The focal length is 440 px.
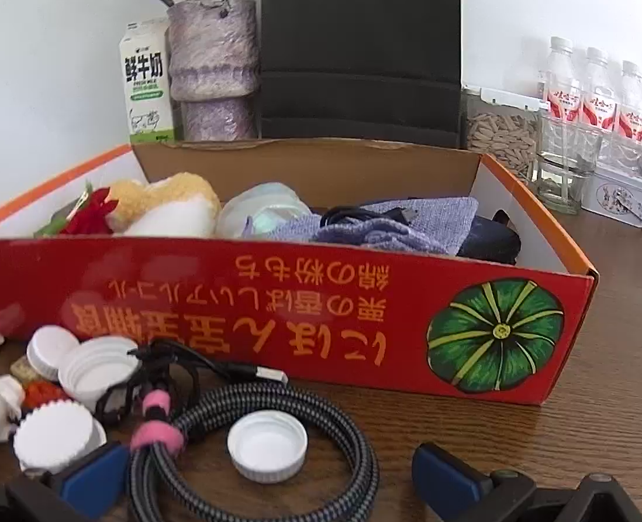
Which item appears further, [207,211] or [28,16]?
[28,16]

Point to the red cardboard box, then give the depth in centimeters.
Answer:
[272, 324], 18.0 centimeters

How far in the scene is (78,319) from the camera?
195 mm

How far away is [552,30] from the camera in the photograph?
0.517 m

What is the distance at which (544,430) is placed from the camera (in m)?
0.170

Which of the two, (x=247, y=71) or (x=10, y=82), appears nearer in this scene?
(x=247, y=71)

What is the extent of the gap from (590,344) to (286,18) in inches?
19.54

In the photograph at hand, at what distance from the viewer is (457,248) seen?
0.204 meters

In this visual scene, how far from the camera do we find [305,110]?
0.546 meters

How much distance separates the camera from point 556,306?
0.157 meters

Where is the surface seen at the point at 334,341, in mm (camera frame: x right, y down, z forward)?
(6, 33, 180)

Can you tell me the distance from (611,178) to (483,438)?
0.471 m

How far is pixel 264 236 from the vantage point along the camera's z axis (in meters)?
0.230

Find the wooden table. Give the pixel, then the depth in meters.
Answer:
(593,435), 0.166 meters

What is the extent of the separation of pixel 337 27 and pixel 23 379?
51.0 cm

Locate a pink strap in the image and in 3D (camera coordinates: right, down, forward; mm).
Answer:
(156, 429), at (-56, 56, 131)

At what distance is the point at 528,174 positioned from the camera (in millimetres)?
526

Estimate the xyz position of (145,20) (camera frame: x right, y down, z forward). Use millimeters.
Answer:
(-279, -431, 624)

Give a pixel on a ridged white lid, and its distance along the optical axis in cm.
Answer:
(54, 438), 13.6 cm

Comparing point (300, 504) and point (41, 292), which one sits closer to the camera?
point (300, 504)

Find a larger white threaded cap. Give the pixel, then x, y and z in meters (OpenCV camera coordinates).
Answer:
[97, 372], at (-0.100, 0.047, 0.172)

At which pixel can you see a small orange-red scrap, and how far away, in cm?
(45, 391), 16.1 cm
